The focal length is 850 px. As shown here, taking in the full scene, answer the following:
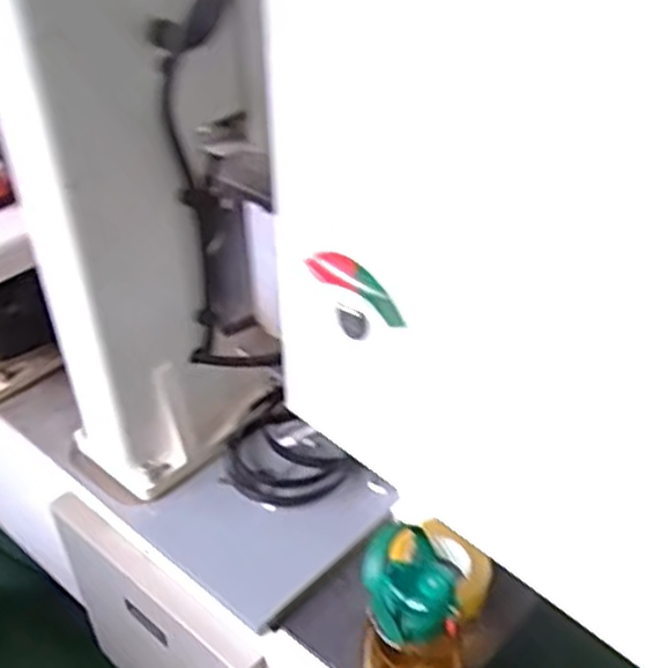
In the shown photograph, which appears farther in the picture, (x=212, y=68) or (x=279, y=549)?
(x=279, y=549)

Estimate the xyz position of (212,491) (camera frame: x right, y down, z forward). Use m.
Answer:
(-0.177, 0.229, 1.212)

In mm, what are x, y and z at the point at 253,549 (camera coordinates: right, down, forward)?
(-117, 313, 1211)

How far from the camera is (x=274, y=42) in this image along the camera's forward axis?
1.378 ft

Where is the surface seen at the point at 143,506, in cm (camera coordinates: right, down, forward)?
(-28.3, 25.7, 124.2)

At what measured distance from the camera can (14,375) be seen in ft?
4.627

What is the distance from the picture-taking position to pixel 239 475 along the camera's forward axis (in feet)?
4.050

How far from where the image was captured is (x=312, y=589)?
109.1 centimetres

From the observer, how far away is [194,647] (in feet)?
4.847

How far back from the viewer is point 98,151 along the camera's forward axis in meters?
1.016

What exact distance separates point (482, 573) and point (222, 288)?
731mm

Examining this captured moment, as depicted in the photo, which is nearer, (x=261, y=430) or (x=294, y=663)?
(x=294, y=663)

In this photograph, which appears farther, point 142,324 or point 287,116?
point 142,324

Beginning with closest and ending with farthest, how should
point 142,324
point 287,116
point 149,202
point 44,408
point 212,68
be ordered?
point 287,116 → point 212,68 → point 149,202 → point 142,324 → point 44,408

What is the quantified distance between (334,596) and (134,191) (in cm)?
57.4

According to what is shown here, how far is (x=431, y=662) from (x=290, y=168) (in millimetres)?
698

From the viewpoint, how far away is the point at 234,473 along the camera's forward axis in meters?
1.232

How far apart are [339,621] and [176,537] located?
0.981ft

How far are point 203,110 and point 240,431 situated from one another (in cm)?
49.2

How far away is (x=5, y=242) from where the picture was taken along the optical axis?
1.255 metres

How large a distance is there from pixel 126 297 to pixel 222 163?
27.1 centimetres

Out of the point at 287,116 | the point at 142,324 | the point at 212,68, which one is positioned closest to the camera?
the point at 287,116

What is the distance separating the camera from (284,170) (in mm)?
464
